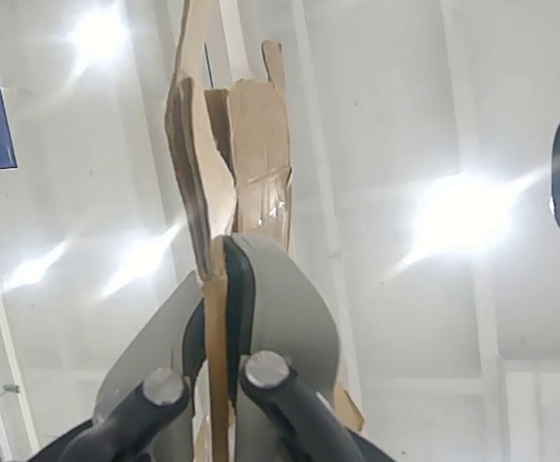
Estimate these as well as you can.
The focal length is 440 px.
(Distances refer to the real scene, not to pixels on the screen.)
[request] How far are the spot at column 359, row 279 and the spot at column 51, row 175 from each other? A rough figure will do. Tell me briefly.
[reply] Looks like 3.0 m.
[request] Need depth of the spot at column 106, row 206 from the camera. A rough figure will do. Tell me briefly.
[reply] It's about 4.0 m away.
[request] Quick check: how far is the spot at column 445, row 416 from the spot at column 549, row 247? A rough figure will do. Tell me briefly.
[reply] About 1.7 m.
[request] How far into the scene is the spot at column 51, row 175, counting from the camera? A rough figure will do. Tell me briefly.
[reply] Close to 3.9 m.
